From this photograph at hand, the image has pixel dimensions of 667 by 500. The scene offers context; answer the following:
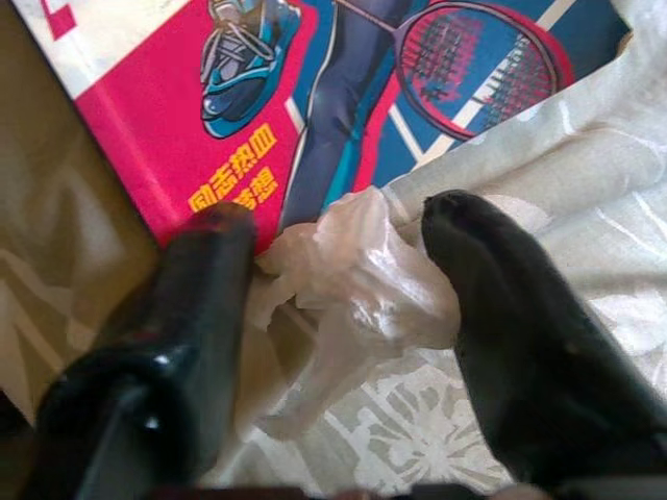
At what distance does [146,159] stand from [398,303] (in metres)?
0.055

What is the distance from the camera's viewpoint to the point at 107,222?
87 mm

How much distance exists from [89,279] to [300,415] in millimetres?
59

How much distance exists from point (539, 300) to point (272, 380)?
0.205ft

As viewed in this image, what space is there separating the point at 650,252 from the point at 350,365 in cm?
9.3

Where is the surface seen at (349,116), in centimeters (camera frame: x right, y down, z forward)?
(0.4, -3.4, 10.7)

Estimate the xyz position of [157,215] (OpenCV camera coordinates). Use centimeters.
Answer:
(-3.4, -0.7, 8.2)

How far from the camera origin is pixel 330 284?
3.29 inches

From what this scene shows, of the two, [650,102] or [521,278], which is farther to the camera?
[650,102]

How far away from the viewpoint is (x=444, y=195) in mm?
99

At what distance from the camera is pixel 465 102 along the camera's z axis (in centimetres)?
11.2

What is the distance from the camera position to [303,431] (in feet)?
0.358

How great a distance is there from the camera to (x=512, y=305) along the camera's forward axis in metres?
0.064

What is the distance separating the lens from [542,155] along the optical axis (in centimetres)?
11.3

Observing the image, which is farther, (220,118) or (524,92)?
(524,92)

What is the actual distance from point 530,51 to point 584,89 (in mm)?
18

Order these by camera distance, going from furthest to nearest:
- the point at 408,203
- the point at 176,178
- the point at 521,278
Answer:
the point at 408,203
the point at 176,178
the point at 521,278

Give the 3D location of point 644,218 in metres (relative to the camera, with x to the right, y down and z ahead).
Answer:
(0.089, -0.009, 0.119)

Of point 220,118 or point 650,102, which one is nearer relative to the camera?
point 220,118

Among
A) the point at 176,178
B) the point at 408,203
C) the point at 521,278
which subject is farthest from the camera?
the point at 408,203

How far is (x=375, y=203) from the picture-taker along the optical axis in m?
0.093

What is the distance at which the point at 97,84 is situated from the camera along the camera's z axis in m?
0.074
